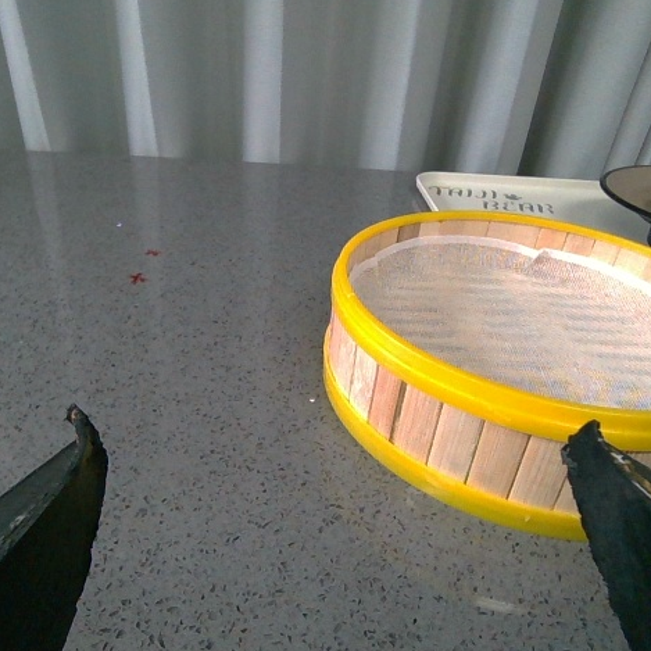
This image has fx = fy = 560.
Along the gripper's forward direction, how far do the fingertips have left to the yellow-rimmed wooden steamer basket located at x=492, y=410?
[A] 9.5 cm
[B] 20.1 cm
A
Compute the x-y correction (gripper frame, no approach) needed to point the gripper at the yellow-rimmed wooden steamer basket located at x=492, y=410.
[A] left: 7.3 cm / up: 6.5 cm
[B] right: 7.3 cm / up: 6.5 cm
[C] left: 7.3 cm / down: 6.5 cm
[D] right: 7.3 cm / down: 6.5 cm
D
